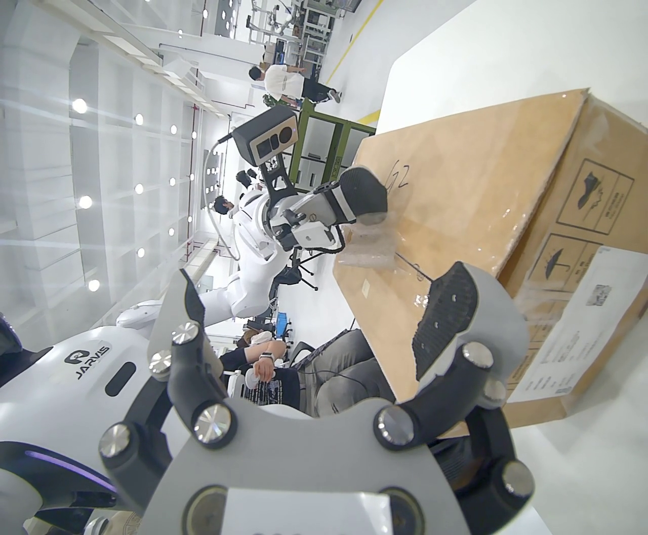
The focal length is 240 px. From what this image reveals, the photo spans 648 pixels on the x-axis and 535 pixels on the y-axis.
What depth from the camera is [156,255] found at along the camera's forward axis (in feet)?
18.137

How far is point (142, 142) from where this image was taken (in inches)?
188.42

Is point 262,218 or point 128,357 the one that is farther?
point 128,357

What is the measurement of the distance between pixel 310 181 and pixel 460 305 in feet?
6.936

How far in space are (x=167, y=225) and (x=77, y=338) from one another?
6395mm

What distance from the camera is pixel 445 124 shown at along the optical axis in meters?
0.186

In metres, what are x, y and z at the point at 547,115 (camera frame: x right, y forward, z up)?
(0.113, 0.110, 0.070)

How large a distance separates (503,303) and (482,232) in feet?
0.253

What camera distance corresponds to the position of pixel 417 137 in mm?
224

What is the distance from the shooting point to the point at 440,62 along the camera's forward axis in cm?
44.9

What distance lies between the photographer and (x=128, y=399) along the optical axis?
37.3 cm

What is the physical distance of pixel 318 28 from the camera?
4349mm

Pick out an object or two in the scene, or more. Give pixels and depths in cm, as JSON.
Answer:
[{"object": "box", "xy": [481, 167], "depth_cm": 14.6}, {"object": "white shipping label", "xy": [571, 330], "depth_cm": 15.5}]

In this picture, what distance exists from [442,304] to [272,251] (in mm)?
345

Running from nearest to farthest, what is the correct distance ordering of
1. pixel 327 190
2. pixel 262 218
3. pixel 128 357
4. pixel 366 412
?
pixel 366 412 → pixel 327 190 → pixel 262 218 → pixel 128 357

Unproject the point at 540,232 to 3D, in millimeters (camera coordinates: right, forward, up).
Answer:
(114, 119, 12)

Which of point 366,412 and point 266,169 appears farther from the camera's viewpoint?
point 266,169

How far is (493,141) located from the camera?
0.461ft
